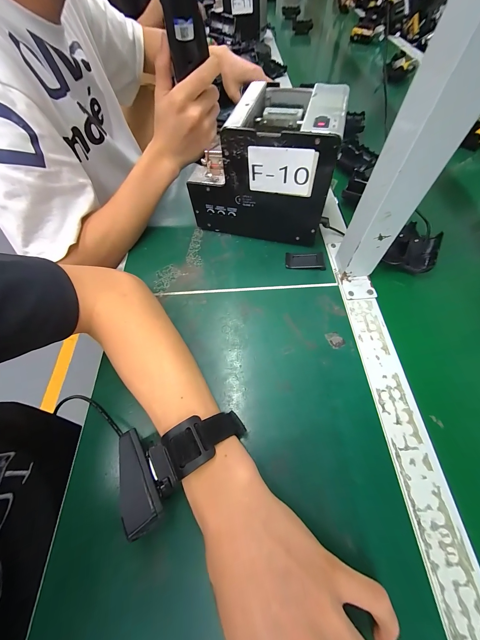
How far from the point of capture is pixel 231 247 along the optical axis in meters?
0.356

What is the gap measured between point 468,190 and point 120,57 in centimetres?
75.8

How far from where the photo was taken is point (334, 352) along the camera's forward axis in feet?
0.906

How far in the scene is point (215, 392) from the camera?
261 millimetres

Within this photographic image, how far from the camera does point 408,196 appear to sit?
0.699 ft

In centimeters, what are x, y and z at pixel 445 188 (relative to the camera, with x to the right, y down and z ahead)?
(44.5, -28.6, 50.1)

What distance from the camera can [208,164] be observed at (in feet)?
1.009

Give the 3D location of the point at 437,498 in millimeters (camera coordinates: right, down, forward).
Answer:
(169, 152, 213)

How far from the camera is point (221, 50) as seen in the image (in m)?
0.454

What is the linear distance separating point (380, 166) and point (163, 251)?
28.7 cm

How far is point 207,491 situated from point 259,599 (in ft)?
0.206

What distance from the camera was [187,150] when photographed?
32.8 cm

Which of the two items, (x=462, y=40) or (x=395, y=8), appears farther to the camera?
(x=395, y=8)

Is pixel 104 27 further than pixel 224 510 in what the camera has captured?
Yes

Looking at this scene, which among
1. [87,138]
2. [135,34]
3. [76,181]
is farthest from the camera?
[135,34]

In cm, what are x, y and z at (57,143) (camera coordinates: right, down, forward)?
(-22.2, -21.5, 28.0)

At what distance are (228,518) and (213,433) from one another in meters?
0.054

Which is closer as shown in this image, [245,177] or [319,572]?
[319,572]

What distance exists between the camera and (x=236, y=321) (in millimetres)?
298

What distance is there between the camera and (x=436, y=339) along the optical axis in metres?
0.602

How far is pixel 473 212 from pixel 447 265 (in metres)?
0.117

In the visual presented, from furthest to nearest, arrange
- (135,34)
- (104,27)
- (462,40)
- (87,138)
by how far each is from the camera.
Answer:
(135,34) > (104,27) > (87,138) > (462,40)

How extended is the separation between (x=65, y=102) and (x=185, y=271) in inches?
10.70
